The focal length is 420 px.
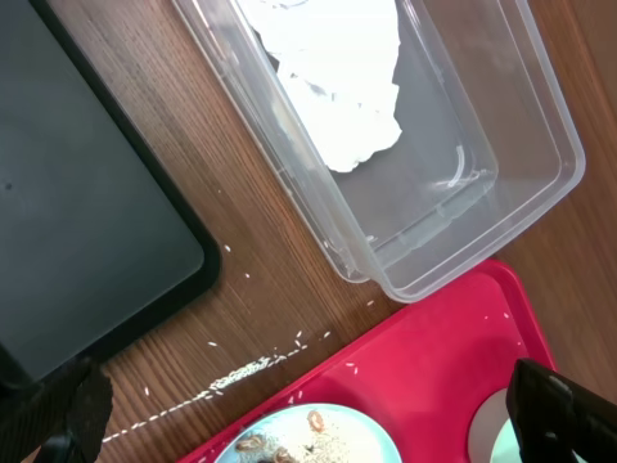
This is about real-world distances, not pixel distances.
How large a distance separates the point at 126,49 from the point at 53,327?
208 mm

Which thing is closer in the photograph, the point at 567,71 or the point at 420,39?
the point at 420,39

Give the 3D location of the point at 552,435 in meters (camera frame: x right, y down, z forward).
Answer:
(0.047, 0.039, 0.079)

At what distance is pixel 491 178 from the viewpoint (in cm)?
38.5

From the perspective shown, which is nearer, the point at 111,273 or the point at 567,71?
the point at 111,273

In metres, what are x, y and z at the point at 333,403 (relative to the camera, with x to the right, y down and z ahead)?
(0.022, 0.151, 0.366)

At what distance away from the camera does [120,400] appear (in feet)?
1.034

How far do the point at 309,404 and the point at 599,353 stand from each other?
343mm

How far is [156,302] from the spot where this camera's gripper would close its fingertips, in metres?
0.249

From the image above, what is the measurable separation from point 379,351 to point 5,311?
29.4 cm

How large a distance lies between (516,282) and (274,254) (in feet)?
0.779

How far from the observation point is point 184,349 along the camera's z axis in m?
0.327

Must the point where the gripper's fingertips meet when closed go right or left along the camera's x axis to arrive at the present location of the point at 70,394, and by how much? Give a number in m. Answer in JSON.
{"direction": "left", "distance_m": 0.046}

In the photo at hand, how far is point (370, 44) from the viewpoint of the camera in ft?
1.037

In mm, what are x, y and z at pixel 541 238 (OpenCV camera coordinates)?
(240, 7, 427)

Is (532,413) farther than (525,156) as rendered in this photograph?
No

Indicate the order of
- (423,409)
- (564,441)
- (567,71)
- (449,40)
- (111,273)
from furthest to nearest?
1. (567,71)
2. (423,409)
3. (449,40)
4. (111,273)
5. (564,441)

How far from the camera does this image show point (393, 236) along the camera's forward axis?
37.2 centimetres

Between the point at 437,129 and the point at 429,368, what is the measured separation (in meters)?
0.223

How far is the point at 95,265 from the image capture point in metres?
0.303

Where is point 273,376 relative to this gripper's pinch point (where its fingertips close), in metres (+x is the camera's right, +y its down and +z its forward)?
(-0.029, 0.087, 0.254)

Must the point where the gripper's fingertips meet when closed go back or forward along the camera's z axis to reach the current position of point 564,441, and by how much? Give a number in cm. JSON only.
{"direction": "back", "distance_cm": 1.9}

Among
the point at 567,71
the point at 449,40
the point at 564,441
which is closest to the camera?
the point at 564,441

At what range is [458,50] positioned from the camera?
357 millimetres

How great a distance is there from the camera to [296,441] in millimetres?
349

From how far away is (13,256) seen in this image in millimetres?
288

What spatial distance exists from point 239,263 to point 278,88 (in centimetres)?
14.9
